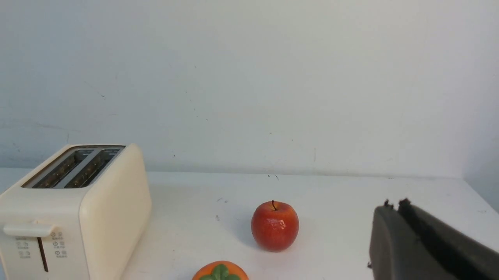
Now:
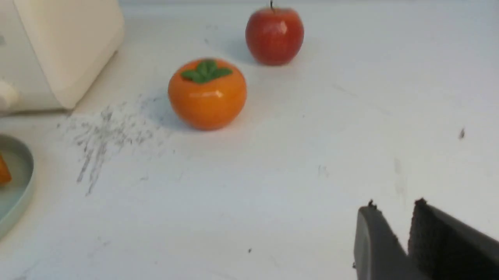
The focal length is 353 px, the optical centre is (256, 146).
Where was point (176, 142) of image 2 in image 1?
out of view
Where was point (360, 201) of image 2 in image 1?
out of view
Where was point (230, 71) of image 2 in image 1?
[238, 278]
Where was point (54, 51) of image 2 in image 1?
[102, 259]
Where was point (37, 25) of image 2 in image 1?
[94, 243]
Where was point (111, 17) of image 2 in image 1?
[144, 206]
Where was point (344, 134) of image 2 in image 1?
out of view
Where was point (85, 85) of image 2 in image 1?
[119, 275]
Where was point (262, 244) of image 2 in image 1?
out of view
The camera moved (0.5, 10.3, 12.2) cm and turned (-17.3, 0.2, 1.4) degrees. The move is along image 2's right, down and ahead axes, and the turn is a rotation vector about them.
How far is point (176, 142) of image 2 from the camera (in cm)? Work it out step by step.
Match in image 1: out of view, so can't triangulate
Depth ~ 36.4 cm
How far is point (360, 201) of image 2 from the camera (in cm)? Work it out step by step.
Match in image 1: out of view, so can't triangulate
Depth ~ 28.9 cm
